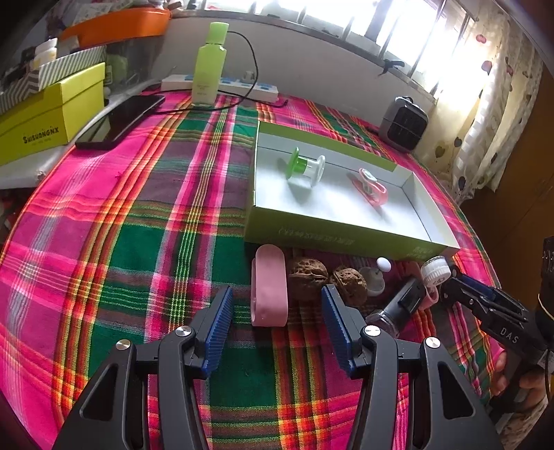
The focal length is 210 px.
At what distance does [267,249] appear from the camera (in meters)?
0.128

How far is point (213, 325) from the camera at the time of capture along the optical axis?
0.082m

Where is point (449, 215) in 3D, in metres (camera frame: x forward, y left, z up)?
(0.318, -0.341, 0.039)

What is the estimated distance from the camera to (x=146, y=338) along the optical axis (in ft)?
0.310

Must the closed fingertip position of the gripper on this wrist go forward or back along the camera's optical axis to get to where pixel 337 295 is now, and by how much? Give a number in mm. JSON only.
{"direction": "back", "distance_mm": 30}

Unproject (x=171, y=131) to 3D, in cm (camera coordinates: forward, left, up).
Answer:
(22.5, 13.4, 13.3)

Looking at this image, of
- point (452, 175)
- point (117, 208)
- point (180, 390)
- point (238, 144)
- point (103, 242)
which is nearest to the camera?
point (180, 390)

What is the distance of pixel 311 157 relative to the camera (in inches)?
10.08

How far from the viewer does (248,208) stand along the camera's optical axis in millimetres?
145

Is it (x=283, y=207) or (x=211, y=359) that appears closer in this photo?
(x=211, y=359)

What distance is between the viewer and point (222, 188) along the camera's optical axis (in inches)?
7.17

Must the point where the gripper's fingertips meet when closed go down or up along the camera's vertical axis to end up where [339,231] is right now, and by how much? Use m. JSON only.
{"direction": "up", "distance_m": 0.038}

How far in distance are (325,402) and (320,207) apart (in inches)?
6.49

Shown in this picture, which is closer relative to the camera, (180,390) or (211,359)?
(180,390)

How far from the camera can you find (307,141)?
0.238 meters

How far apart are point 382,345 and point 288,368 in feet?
0.216

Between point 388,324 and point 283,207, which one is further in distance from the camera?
point 283,207

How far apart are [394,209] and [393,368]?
237 mm

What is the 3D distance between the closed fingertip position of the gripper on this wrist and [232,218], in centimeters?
6.8

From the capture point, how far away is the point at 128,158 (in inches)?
6.92

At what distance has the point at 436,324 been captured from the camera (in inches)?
6.02

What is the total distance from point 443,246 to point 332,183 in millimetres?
146

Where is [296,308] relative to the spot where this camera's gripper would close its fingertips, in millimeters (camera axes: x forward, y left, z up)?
(3, -13, -13)

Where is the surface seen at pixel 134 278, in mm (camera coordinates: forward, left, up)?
(113, 92, -27)

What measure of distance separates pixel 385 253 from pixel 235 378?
15.5cm

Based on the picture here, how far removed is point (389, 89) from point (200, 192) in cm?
72.5

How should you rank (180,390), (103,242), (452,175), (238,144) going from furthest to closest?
(452,175), (238,144), (103,242), (180,390)
